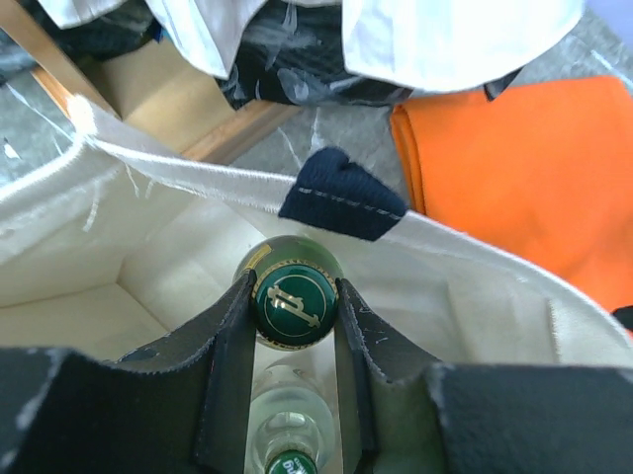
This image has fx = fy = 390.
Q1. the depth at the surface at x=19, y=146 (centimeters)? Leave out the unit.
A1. 36.8

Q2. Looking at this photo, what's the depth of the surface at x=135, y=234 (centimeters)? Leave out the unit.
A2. 28.9

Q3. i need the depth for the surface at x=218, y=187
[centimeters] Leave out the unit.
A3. 12.9

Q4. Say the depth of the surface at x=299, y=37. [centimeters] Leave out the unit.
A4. 29.5

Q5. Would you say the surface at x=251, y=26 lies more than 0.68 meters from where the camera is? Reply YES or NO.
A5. NO

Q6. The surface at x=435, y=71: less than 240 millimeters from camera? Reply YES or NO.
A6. YES

